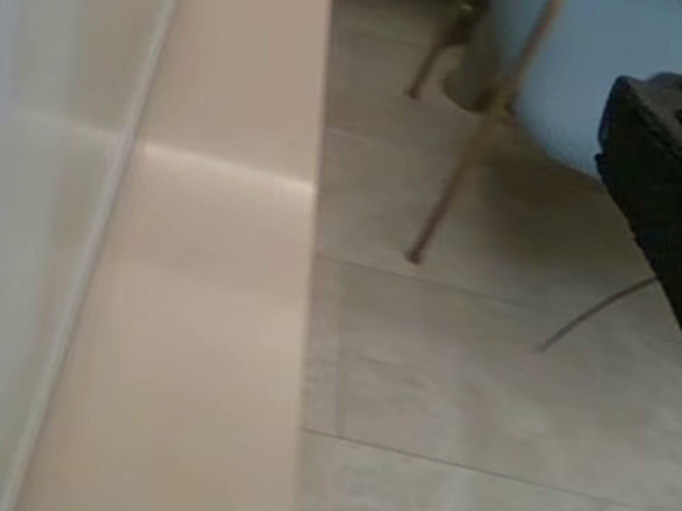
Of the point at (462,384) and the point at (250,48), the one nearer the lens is the point at (250,48).
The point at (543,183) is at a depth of 2.07 m.
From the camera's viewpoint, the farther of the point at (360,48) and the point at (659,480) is the point at (360,48).
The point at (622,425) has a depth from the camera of 1.74 m.
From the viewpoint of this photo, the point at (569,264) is 1.94 m away.
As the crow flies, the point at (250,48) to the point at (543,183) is 1.62 m.
